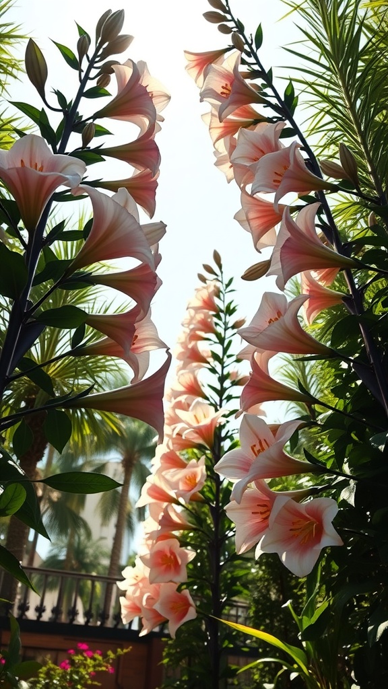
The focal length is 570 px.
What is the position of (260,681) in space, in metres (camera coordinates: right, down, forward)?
(0.37, 1.87, 3.16)

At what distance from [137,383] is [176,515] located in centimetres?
164

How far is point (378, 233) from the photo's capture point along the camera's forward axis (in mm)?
1452

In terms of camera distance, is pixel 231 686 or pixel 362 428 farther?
pixel 231 686

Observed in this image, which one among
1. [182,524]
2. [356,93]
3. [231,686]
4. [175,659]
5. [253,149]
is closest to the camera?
[253,149]

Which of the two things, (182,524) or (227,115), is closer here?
(227,115)

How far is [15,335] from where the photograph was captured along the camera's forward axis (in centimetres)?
96

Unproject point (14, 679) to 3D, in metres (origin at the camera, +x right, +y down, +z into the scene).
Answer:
(-0.41, 0.77, 1.31)

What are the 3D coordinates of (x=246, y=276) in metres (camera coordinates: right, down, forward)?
(0.15, -0.19, 1.63)

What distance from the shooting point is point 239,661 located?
7.30 meters

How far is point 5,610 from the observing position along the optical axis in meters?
6.52

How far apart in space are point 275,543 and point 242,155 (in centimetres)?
108

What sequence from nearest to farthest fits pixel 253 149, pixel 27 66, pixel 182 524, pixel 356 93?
pixel 27 66 < pixel 253 149 < pixel 356 93 < pixel 182 524

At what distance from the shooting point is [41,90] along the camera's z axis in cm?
131

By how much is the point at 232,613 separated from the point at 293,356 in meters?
6.76

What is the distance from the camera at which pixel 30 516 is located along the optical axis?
911 millimetres

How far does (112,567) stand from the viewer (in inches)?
756

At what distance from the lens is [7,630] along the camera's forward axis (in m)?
6.25

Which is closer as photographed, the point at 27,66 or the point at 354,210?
the point at 27,66

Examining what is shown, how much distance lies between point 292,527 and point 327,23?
2.17 m

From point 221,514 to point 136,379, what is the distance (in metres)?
1.76

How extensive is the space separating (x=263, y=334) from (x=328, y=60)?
1608 mm

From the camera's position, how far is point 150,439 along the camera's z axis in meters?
22.1
